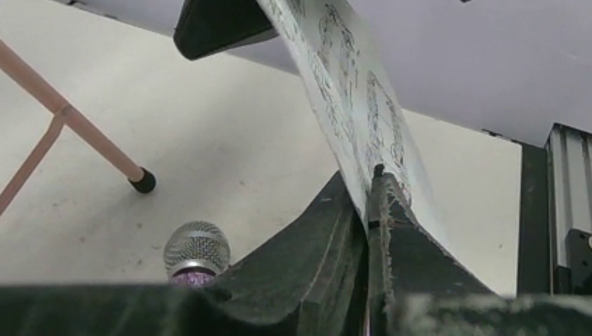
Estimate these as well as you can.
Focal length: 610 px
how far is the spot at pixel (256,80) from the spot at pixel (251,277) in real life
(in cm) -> 69.2 cm
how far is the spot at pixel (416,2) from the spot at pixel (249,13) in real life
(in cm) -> 50.8 cm
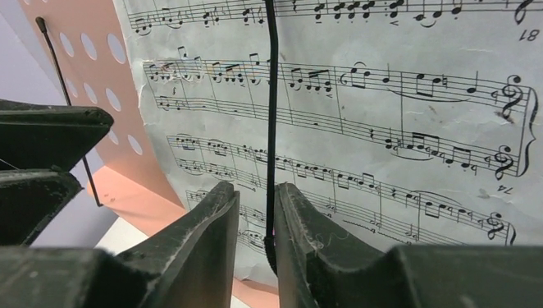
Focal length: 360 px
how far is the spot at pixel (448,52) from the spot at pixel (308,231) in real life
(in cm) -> 6.2 cm
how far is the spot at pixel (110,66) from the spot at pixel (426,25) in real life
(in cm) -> 20.8 cm
